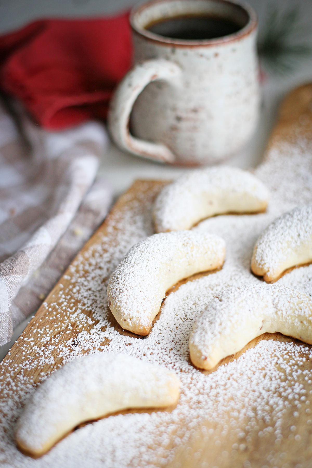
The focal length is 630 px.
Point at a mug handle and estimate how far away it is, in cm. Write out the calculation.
Pixel: (128, 102)
Edge pixels: (132, 153), (146, 60)
Apparent span = sqrt((146 - 132)^2 + (153 - 60)^2) = 94 px
True span: about 6.1 cm
Depth = focal length * true span / apparent span = 630 * 6.1 / 94 = 40.9 cm
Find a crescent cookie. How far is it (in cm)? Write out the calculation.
Pixel: (91, 396)
Edge pixels: (17, 426), (172, 372)
Apparent span = sqrt((172 - 17)^2 + (426 - 372)^2) = 164 px
True span: about 8.2 cm
Depth = focal length * true span / apparent span = 630 * 8.2 / 164 = 31.5 cm
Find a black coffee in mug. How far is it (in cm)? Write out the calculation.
Pixel: (193, 27)
Edge pixels: (145, 27), (241, 26)
Apparent span = sqrt((241 - 145)^2 + (27 - 26)^2) = 96 px
True span: about 6.9 cm
Depth = focal length * true span / apparent span = 630 * 6.9 / 96 = 45.3 cm
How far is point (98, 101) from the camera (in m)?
0.499
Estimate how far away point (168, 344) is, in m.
0.340
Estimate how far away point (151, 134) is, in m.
0.445
